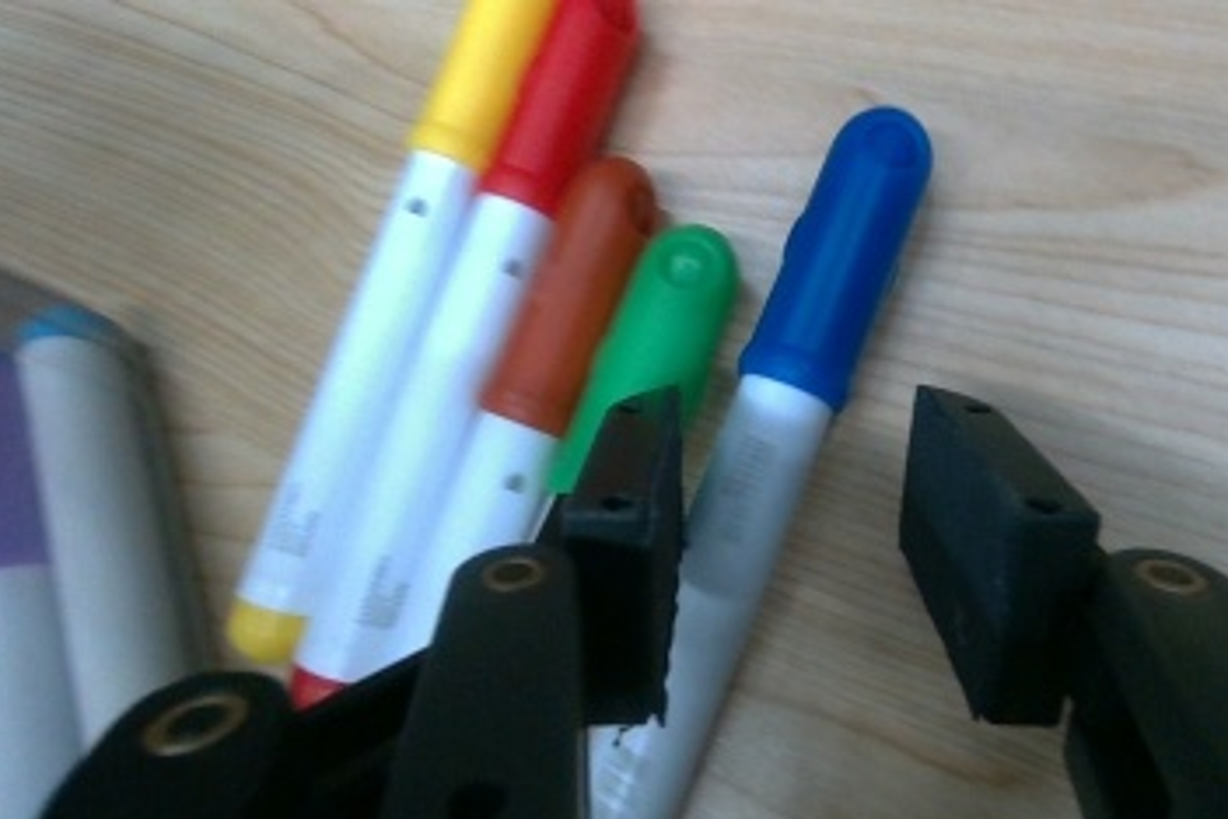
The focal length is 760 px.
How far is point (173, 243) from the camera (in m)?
0.163
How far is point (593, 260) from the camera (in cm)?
12.2
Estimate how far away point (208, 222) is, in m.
0.162
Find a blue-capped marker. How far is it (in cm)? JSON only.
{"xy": [799, 358], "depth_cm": 10.8}
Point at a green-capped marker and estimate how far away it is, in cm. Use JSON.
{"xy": [655, 351], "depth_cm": 11.5}
